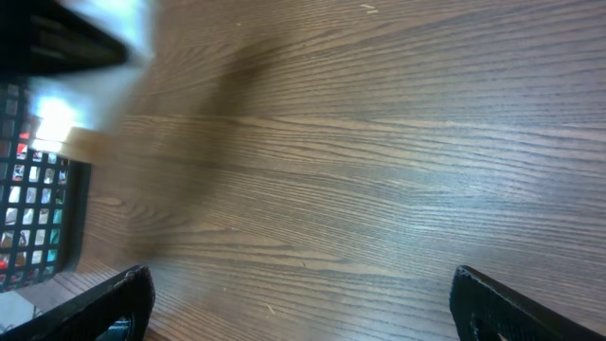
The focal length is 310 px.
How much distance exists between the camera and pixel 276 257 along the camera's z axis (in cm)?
39.2

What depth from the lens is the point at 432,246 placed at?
30.8 cm

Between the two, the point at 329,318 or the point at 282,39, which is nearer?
the point at 329,318

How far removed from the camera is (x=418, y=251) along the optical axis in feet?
1.028

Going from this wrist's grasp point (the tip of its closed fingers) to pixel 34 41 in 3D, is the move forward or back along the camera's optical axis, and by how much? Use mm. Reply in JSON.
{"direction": "forward", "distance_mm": 118}

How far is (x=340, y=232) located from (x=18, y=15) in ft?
1.084

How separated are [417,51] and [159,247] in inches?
18.47

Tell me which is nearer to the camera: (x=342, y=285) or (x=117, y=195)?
(x=342, y=285)

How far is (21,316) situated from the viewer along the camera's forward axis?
2.216 ft

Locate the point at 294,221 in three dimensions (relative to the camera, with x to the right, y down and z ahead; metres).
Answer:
(-0.007, 0.066, 0.386)

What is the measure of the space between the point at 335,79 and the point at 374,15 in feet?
0.293

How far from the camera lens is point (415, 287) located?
31.0 cm

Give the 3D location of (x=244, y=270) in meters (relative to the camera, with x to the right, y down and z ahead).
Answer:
(-0.074, 0.136, 0.411)

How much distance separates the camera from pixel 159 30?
583mm

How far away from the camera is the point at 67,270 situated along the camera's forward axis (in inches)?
24.14

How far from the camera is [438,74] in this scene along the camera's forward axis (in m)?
0.330

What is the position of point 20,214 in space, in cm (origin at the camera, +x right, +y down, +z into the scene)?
(-46.8, 7.6, 50.9)

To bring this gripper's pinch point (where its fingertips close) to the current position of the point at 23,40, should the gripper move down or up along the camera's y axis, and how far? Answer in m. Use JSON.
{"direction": "up", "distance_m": 0.122}

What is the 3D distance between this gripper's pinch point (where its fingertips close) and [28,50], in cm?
24.8

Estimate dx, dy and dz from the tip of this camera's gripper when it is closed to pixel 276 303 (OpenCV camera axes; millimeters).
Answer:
(-29, 133, 287)

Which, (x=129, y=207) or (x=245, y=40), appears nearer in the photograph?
(x=245, y=40)

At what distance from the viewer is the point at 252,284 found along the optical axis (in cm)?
40.2

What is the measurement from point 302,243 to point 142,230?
31.0 cm

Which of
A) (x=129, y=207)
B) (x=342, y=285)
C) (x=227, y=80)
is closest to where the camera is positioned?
(x=342, y=285)

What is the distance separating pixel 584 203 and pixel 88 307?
34.5cm

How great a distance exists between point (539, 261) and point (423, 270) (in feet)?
0.318

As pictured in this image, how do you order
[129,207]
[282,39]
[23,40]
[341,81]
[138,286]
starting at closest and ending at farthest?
[138,286] → [23,40] → [341,81] → [282,39] → [129,207]
